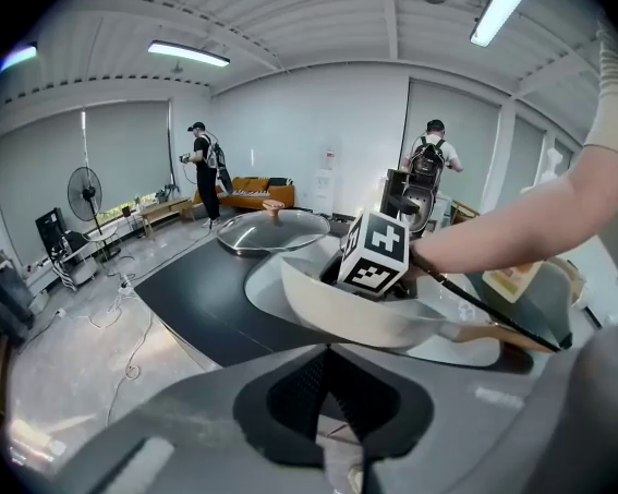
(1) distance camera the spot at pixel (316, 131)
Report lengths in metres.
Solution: 2.500 metres
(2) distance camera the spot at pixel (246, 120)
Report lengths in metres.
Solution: 2.865 metres
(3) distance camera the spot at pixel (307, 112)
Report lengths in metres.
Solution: 2.406 metres
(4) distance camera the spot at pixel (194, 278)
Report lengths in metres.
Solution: 0.266 metres
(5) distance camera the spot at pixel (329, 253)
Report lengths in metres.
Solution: 0.411 metres
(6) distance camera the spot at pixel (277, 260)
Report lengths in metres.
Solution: 0.335 metres
